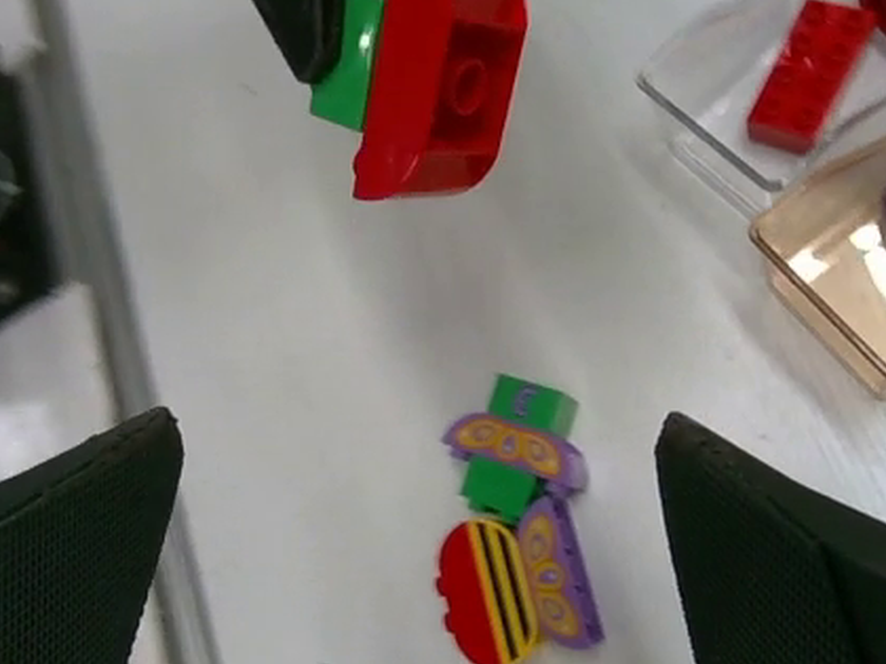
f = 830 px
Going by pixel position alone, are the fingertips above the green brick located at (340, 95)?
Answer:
no
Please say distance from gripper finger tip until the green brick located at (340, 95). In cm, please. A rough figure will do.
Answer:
about 9 centimetres
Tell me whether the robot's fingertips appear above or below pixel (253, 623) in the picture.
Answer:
above
